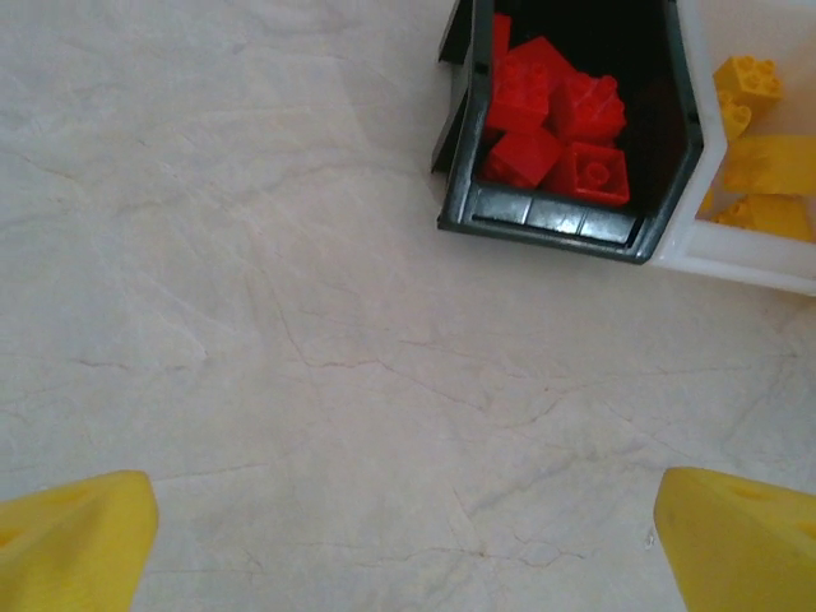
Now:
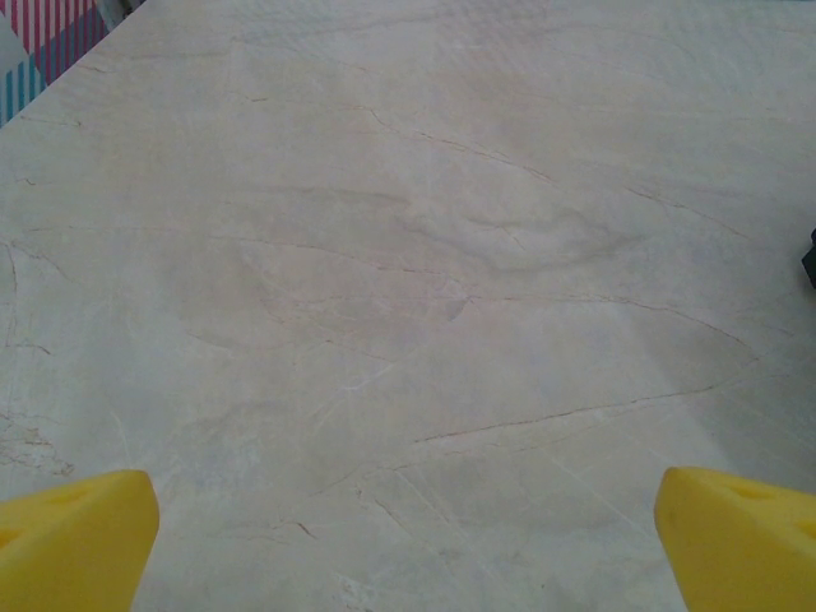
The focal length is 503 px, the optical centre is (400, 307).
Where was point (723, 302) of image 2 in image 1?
[393, 65]
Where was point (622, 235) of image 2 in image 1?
[350, 20]
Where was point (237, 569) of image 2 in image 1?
[105, 156]
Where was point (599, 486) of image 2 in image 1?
[298, 138]
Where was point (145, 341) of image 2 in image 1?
[29, 40]
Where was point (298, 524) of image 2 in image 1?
[138, 140]
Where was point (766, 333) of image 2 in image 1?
[409, 82]
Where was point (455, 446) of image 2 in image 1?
[227, 115]
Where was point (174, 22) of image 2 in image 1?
out of view
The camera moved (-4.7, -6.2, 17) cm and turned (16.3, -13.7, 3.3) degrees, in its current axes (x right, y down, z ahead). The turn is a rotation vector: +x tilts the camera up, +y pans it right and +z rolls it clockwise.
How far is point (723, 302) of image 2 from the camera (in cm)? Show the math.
Match in image 1: (393, 65)
Lens distortion: small
Without the rotation = (393, 65) rotated by (-16.3, 13.7, -3.3) degrees = (502, 218)
Disparity in x = 502 - 723 = -221 px
Pixels from centre = 502 - 400 = 102 px
Depth = (focal length × move right - pixels from centre × move ahead) / disparity = (503 × (-4.7) - 102 × 17) / (-221) = (-2364.1 - 1734) / (-221) = -4098.1 / (-221) = 18.5 cm
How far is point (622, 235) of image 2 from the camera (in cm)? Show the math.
Match in image 1: (350, 20)
Lens distortion: small
Without the rotation = (350, 20) rotated by (-16.3, 13.7, -3.3) degrees = (460, 187)
Disparity in x = 460 - 622 = -162 px
Pixels from centre = 460 - 400 = 60 px
Depth = (focal length × move right - pixels from centre × move ahead) / disparity = (503 × (-4.7) - 60 × 17) / (-162) = (-2364.1 - 1020) / (-162) = -3384.1 / (-162) = 20.9 cm
